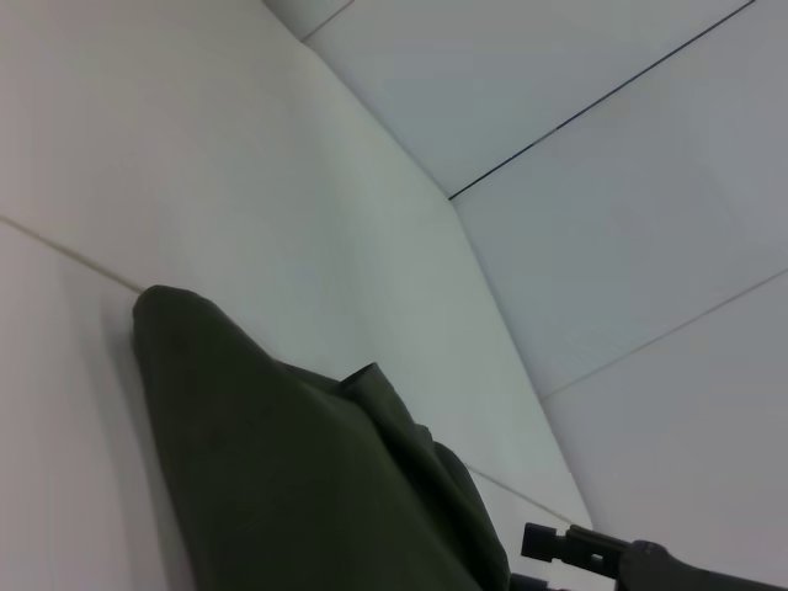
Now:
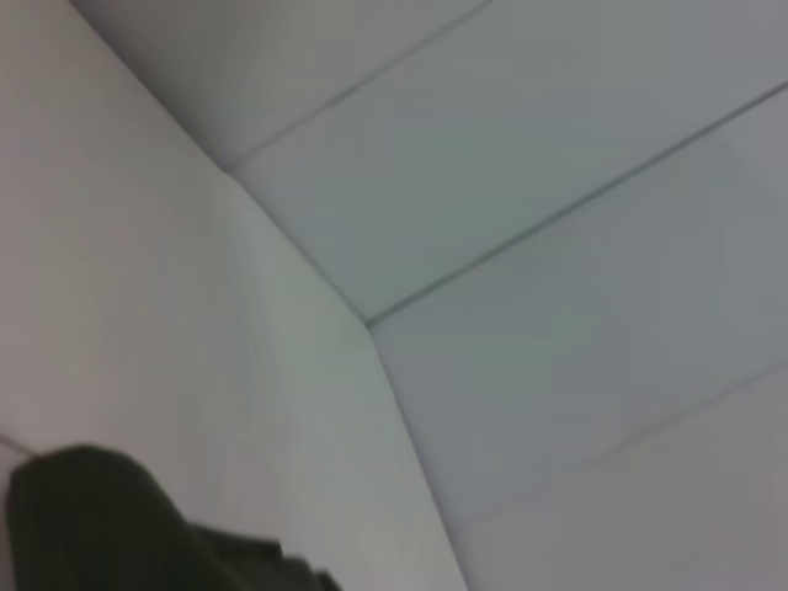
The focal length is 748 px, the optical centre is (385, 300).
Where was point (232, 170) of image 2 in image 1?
[309, 42]
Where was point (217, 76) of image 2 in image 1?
out of view
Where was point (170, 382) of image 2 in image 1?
[277, 249]
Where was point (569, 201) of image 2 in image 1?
[661, 53]
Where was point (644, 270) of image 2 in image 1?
[742, 123]
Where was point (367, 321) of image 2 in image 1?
[449, 194]
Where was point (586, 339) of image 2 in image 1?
[679, 199]
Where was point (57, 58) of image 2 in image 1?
out of view
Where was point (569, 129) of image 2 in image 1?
out of view
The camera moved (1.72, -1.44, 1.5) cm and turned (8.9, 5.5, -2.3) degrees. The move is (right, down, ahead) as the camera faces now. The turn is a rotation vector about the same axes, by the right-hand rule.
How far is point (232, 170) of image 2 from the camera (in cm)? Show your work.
Match in image 1: (309, 42)
Lens distortion: small
Corrected for the turn = (309, 42) rotated by (-8.9, -5.5, 2.3) degrees = (248, 160)
Shift in x = 248 - 232 = 16 px
Pixels from centre = 248 - 385 = -137 px
Depth = (focal length × move right - pixels from centre × move ahead) / shift = (748 × 1.72 - (-137) × 1.5) / 16 = (1286.56 - (-205.5)) / 16 = 1492.06 / 16 = 93.3 cm
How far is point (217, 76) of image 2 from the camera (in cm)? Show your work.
Match in image 1: out of view, so can't triangulate
Estimated depth ≈ 86.6 cm
